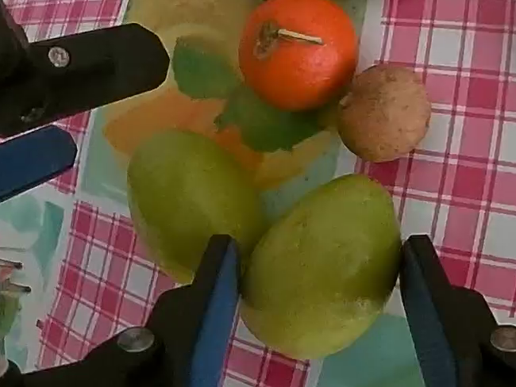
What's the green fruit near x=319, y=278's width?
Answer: 3.3 centimeters.
